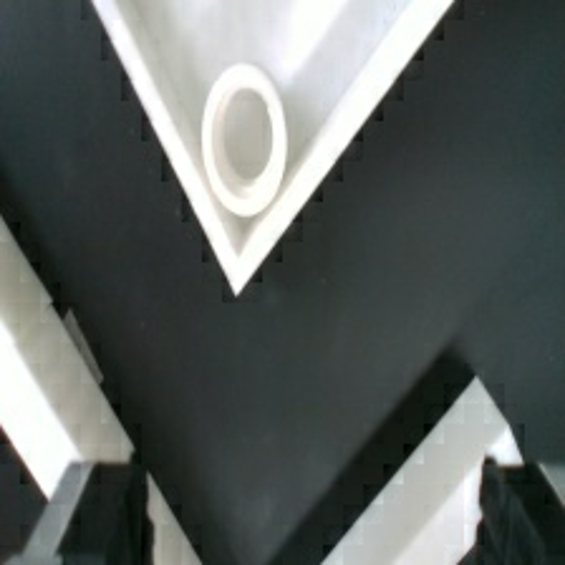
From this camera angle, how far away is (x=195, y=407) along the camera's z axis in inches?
7.87

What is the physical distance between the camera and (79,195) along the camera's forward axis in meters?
0.181

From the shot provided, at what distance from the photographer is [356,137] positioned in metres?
0.182

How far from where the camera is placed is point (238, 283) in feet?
0.525

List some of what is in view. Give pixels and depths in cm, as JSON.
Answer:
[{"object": "round socket", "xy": [243, 139], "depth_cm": 17.7}]

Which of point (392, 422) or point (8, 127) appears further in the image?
point (392, 422)

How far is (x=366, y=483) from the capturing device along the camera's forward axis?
8.32 inches

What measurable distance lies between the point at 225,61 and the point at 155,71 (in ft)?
0.102

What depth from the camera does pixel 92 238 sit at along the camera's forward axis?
0.184 meters

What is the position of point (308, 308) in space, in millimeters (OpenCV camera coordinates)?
(11, 9, 194)

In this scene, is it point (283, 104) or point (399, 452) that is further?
point (399, 452)

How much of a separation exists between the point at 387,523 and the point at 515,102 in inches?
4.97

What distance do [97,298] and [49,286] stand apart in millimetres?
22

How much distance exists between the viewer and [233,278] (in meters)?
0.159

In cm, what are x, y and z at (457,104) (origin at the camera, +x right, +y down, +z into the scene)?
(7.8, -4.4, 18.2)

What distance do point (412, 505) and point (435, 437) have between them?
0.023 m

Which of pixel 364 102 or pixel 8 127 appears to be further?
pixel 8 127

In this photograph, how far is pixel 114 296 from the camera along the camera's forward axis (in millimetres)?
189
